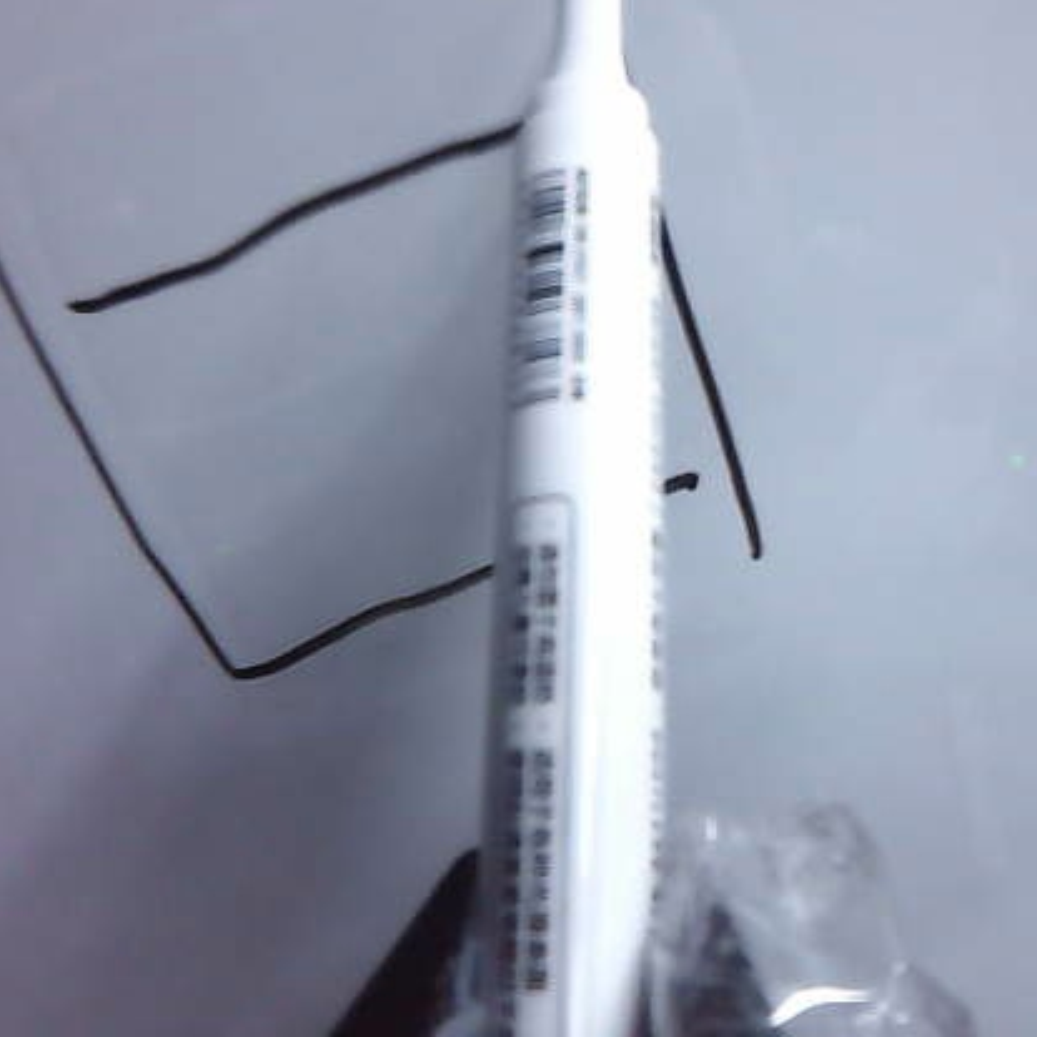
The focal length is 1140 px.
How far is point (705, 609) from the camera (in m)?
0.185
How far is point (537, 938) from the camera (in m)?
0.086
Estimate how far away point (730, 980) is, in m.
0.084
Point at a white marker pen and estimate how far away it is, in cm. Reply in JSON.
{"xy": [577, 462], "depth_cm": 10.1}
